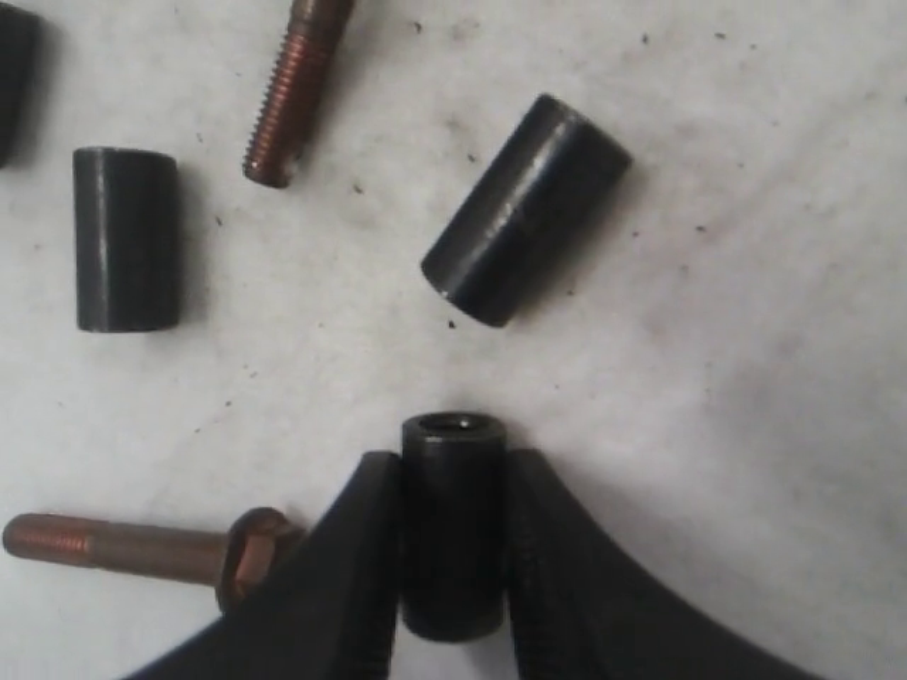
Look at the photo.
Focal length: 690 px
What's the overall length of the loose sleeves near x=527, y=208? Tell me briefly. 1.3 inches, roughly.
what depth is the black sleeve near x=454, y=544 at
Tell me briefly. Looks like 4.2 inches.
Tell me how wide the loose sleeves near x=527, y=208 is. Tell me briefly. Probably around 0.7 inches.
